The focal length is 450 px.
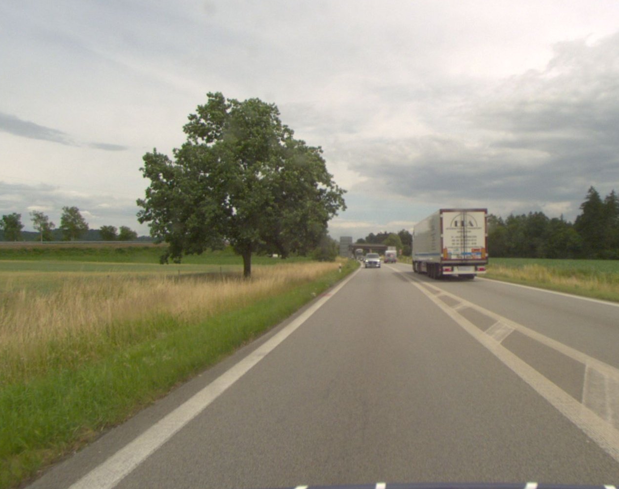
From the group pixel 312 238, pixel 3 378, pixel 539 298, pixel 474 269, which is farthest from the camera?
pixel 312 238

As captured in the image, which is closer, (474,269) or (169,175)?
(474,269)

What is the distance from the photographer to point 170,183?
26378 mm

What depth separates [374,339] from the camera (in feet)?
28.1

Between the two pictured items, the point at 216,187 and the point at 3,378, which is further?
the point at 216,187

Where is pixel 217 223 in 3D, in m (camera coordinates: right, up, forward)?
(-5.68, 1.33, 30.34)

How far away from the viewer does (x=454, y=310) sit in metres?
12.2

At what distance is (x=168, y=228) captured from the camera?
25871 mm

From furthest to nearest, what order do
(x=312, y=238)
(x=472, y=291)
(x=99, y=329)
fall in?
(x=312, y=238)
(x=472, y=291)
(x=99, y=329)

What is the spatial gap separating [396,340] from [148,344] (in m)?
5.24

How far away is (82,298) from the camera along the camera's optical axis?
17111mm

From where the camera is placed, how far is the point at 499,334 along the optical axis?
8.41m

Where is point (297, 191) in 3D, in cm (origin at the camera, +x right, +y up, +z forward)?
(-49, 310, 2661)

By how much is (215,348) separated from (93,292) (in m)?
11.2

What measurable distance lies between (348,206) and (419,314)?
62.1 ft

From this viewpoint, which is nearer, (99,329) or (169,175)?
(99,329)

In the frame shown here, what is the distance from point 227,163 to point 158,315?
14.9 m

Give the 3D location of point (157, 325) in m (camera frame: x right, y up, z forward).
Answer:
(-3.31, -1.82, 10.67)

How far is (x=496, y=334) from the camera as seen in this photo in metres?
8.43

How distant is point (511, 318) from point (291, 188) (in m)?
17.2

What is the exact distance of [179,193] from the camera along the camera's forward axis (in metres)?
25.0

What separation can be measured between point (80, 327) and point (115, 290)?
9.53 metres

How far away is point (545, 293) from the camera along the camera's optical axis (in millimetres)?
16290
